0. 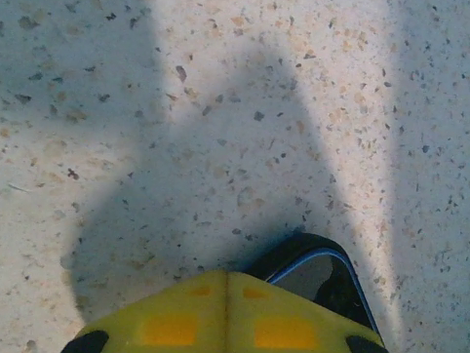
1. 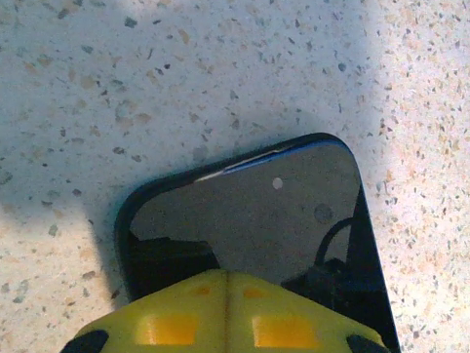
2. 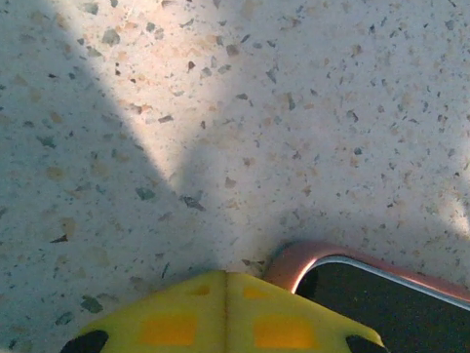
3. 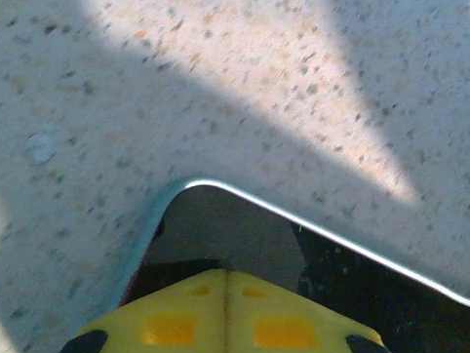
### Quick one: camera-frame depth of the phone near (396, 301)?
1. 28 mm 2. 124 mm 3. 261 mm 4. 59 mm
2.

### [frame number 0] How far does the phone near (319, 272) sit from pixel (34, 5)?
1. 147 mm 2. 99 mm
2.

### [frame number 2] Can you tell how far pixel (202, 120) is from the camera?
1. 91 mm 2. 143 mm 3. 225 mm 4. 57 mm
1.

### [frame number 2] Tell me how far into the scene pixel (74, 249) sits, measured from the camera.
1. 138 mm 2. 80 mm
2.

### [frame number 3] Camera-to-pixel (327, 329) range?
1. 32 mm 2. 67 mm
2.

